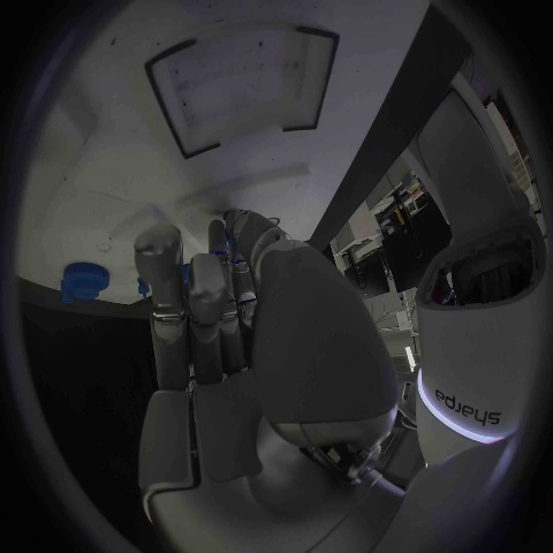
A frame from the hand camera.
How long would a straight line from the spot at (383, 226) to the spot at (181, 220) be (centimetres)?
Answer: 293.9
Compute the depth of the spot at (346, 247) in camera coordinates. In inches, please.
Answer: 51.8
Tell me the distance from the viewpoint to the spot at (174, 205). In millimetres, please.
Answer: 100
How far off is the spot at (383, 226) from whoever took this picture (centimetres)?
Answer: 220.5
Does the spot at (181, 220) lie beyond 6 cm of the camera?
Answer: yes
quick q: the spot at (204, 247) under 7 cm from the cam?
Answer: no
